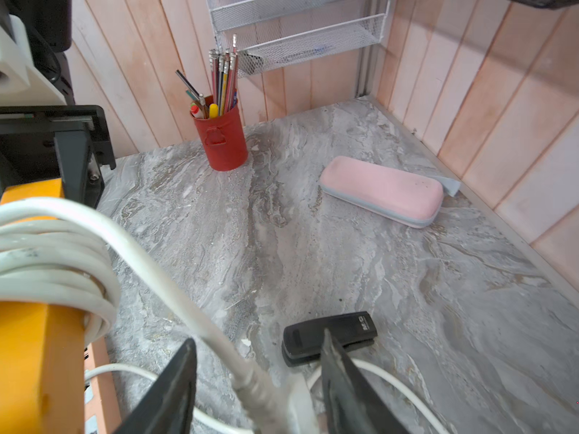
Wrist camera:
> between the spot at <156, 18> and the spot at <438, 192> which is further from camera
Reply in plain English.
For the spot at <156, 18> versus the spot at <438, 192>, the deeper object is the spot at <156, 18>.
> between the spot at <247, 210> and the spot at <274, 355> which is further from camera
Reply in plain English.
For the spot at <247, 210> versus the spot at <274, 355>, the deeper object is the spot at <247, 210>.
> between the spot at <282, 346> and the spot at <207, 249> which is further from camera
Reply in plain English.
For the spot at <282, 346> versus the spot at <207, 249>, the deeper object is the spot at <207, 249>.
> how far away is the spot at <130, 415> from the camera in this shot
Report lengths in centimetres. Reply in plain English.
The spot at <130, 415> sits 5.8 cm from the camera.
